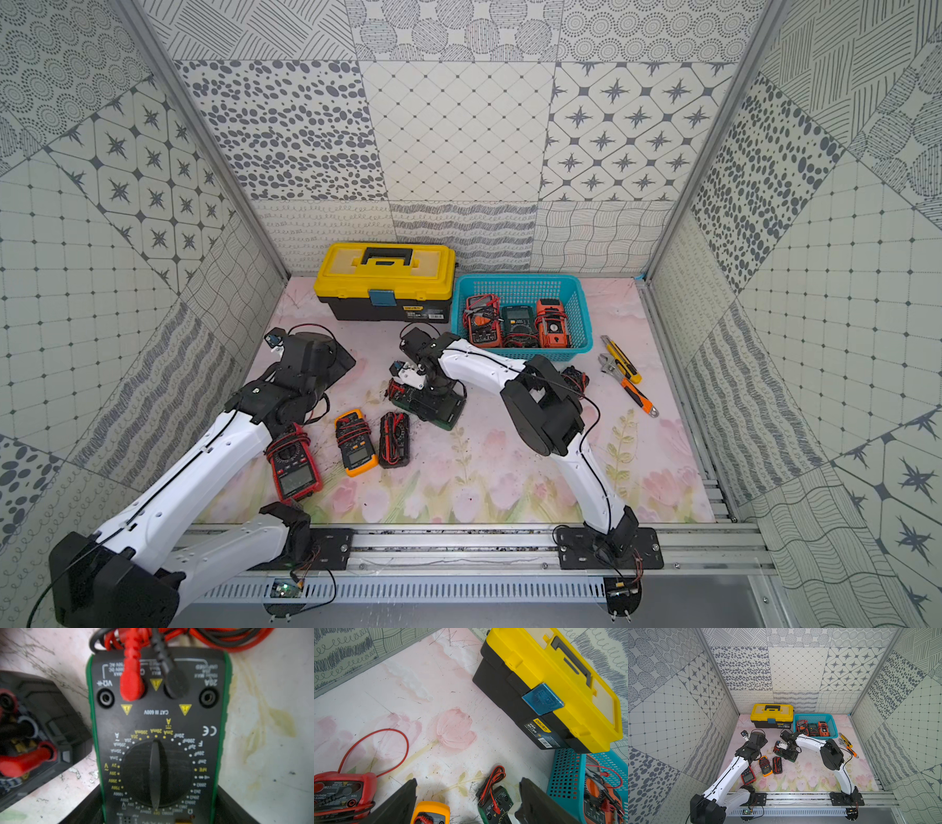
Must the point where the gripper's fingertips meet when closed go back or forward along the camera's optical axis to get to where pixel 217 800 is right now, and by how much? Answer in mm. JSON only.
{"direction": "back", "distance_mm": 26}

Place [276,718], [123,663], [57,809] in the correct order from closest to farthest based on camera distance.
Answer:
[123,663], [276,718], [57,809]

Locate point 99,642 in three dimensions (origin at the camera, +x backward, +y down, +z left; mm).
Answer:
(-71, -50, 36)

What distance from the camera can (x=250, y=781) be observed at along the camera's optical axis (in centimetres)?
9.4

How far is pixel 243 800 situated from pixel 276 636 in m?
0.12

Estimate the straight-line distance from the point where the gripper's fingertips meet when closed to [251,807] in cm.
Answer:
8.9

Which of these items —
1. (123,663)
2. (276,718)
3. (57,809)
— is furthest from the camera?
(57,809)

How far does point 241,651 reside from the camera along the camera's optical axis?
74 mm

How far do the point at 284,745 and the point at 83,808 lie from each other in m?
0.14

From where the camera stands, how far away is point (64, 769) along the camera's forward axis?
7.5 centimetres

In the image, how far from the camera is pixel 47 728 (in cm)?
6.5

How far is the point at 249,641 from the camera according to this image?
7.1 cm

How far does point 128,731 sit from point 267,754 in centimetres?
11.0

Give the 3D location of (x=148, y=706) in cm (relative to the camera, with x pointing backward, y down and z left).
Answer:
(-6.1, -0.9, 0.4)

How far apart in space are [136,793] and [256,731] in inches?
3.85

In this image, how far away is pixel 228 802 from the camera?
0.213 ft

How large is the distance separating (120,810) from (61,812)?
0.10 metres

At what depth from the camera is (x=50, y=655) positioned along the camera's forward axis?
8.3 centimetres

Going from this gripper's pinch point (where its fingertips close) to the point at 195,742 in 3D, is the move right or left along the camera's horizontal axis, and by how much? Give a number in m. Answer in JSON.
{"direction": "right", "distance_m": 0.022}

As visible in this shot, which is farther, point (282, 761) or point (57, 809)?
point (57, 809)

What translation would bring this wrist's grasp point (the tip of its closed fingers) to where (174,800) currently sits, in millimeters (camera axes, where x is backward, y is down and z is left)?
(28, -7, -11)

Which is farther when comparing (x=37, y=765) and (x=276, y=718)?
(x=276, y=718)

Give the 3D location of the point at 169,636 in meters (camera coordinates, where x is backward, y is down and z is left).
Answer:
(-0.072, -0.054, -0.009)

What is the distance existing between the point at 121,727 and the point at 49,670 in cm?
7.8

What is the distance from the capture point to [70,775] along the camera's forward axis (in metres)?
0.11

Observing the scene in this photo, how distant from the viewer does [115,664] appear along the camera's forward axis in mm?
58

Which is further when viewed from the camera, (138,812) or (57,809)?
(57,809)
